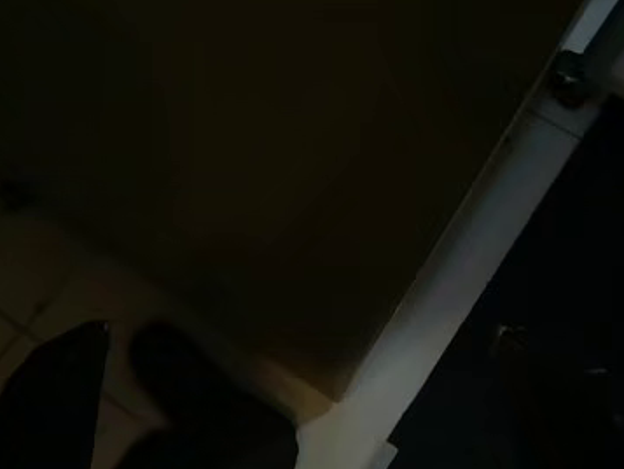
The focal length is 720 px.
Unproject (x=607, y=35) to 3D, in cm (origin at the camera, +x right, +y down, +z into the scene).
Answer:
(32.4, -21.9, 81.6)

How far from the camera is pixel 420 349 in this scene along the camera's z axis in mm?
767

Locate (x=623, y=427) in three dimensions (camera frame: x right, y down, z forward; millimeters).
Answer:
(34, 21, 81)

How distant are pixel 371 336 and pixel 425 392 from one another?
25.8 centimetres

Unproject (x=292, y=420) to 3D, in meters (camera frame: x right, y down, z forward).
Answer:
(-0.020, 0.188, 0.725)

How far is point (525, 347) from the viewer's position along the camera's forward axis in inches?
4.05

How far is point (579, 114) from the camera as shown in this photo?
2.954 ft

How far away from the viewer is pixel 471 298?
795 millimetres

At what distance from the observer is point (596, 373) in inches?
3.69

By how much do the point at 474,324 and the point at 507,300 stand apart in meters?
0.048

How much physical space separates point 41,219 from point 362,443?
1.421ft

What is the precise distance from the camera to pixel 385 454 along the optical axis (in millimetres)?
720

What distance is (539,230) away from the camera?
0.834 metres

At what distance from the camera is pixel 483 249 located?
82.1cm

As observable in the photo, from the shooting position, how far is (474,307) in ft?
2.593

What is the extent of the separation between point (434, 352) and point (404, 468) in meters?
0.124
